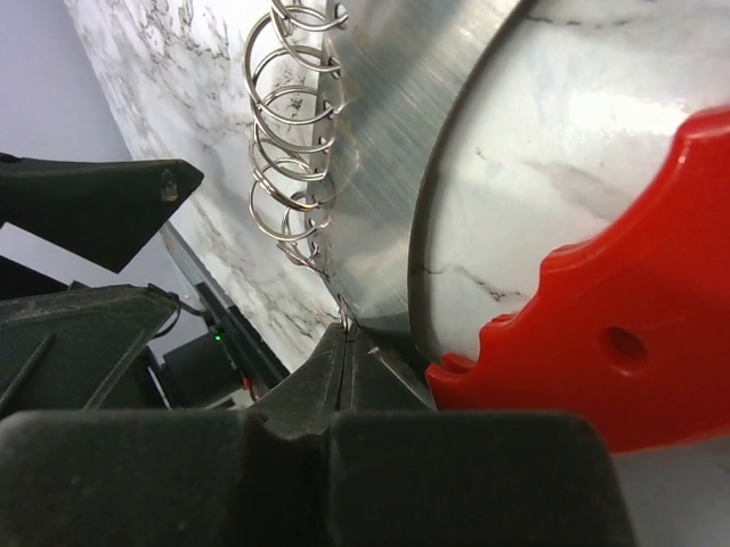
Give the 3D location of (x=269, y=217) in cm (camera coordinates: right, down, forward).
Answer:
(-4.0, -2.4, 18.1)

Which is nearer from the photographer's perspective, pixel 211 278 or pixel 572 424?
pixel 572 424

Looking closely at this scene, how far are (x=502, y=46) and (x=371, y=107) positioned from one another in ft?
0.116

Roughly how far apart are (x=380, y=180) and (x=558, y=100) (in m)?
0.047

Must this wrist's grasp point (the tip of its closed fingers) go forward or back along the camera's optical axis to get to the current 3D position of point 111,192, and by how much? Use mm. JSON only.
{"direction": "forward", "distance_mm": 48}

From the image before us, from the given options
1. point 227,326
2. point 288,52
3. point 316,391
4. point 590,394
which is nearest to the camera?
point 590,394

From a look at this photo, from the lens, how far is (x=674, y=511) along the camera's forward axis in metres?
0.071

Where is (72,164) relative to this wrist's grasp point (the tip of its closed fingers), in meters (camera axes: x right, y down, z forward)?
(-0.123, -0.068, 0.045)

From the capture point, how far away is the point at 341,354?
0.372 ft

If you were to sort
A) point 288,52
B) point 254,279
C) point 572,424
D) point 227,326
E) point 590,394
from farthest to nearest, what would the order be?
1. point 227,326
2. point 254,279
3. point 288,52
4. point 590,394
5. point 572,424

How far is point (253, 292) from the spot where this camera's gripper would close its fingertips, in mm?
141

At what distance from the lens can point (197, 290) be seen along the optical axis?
488mm

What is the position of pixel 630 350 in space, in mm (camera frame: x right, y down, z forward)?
(36, 10, 61)

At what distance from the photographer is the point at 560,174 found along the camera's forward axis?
6.3 centimetres

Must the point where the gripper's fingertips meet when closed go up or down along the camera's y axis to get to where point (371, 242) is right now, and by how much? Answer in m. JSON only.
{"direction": "up", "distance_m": 0.028}

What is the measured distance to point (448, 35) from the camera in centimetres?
6.7

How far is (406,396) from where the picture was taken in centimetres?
8.6

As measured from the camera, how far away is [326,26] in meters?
0.091

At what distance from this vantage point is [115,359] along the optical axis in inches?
5.62

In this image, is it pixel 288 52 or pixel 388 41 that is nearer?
pixel 388 41

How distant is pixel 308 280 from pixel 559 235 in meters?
0.121

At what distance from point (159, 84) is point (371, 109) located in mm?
207

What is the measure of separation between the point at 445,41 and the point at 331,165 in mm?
52

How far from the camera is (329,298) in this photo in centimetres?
16.5

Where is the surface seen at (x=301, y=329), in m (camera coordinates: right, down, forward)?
(-0.032, 0.026, 0.217)

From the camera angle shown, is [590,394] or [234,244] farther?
[234,244]
